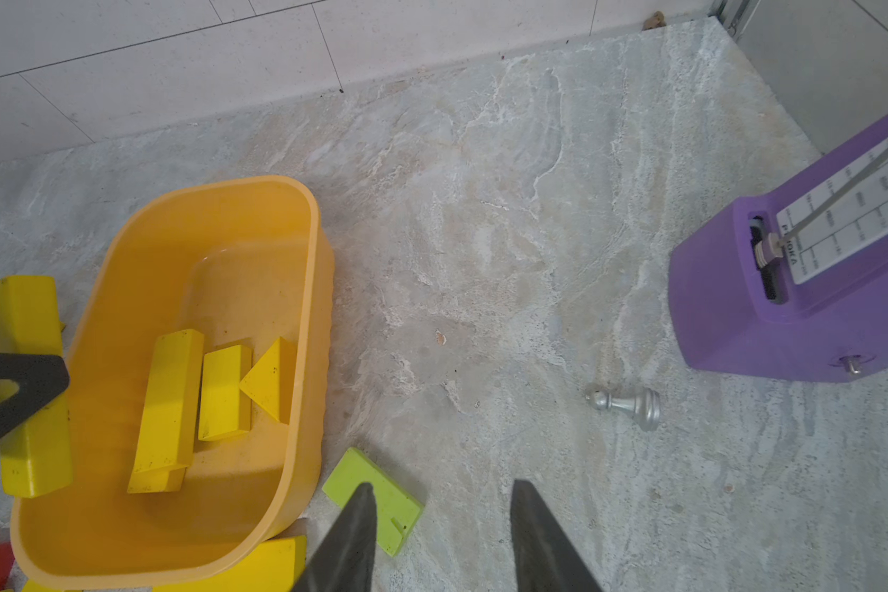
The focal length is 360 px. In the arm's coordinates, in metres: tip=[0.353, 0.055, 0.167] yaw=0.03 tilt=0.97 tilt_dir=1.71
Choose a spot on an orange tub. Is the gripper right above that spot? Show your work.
Orange tub: pixel (220, 262)
Going straight down, the gripper lands at: (480, 500)
Offset right in the image ≈ -0.231 m
Offset up in the image ≈ 0.177 m
Image right, in the arm's axes = (cos(yaw), sin(yaw)) = (cos(0.03), sin(0.03)) = (1.000, 0.030)
Image up, in the arm's axes = (-sin(yaw), cos(yaw)) = (-0.030, 1.000)
Move = offset right × image right + offset up × image up = -0.231 × (1.000, 0.030) + 0.177 × (-0.030, 1.000) = (-0.236, 0.170) m
Target = tip + move = (0.353, 0.055) + (-0.236, 0.170) = (0.117, 0.225) m
Length of the move = √((-0.236)² + 0.170²) = 0.291 m
Lined up (within 0.02 m)? 0.291 ≥ 0.02, so no
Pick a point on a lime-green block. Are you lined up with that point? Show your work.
Lime-green block: pixel (400, 509)
Going straight down, the gripper lands at: (480, 500)
Offset right in the image ≈ -0.048 m
Offset up in the image ≈ -0.005 m
Image right, in the arm's axes = (cos(yaw), sin(yaw)) = (cos(0.03), sin(0.03)) = (1.000, 0.030)
Image up, in the arm's axes = (-sin(yaw), cos(yaw)) = (-0.030, 1.000)
Move = offset right × image right + offset up × image up = -0.048 × (1.000, 0.030) + (-0.005) × (-0.030, 1.000) = (-0.048, -0.006) m
Target = tip + move = (0.353, 0.055) + (-0.048, -0.006) = (0.305, 0.049) m
Length of the move = √((-0.048)² + (-0.006)²) = 0.048 m
Lined up (within 0.02 m)? 0.048 ≥ 0.02, so no
